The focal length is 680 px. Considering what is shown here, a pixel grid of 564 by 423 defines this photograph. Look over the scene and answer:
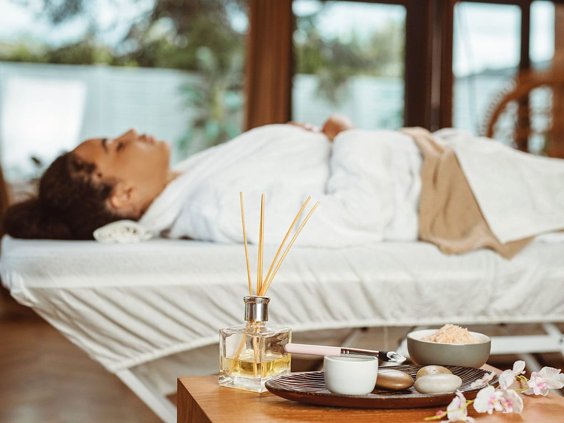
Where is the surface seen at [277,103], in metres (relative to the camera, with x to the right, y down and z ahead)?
(-0.03, -0.67, 4.22)

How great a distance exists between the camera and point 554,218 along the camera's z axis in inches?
79.4

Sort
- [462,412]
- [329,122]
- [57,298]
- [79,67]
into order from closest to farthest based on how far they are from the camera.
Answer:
[462,412] < [57,298] < [329,122] < [79,67]

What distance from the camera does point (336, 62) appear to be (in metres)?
4.49

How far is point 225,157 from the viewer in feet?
7.29

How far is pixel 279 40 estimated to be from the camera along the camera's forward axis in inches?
166

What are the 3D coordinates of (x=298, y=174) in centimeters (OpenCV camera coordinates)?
(5, -11, 210)

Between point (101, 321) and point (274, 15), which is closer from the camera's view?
point (101, 321)

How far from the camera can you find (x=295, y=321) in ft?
5.78

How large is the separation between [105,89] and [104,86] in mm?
17

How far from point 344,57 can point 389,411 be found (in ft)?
12.5

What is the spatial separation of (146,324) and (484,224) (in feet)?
3.17

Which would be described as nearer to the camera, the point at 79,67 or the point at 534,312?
the point at 534,312

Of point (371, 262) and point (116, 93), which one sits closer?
point (371, 262)

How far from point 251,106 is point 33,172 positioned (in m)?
1.36

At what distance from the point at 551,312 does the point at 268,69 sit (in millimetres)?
2718

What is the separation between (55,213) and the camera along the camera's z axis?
201 cm

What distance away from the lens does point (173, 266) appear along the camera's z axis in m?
1.69

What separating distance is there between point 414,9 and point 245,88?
1293 millimetres

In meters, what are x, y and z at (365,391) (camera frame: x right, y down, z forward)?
(0.11, 0.24, 0.91)

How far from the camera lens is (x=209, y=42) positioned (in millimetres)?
4271

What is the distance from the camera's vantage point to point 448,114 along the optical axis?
14.7 ft

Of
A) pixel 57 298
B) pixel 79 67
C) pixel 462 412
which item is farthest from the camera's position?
pixel 79 67
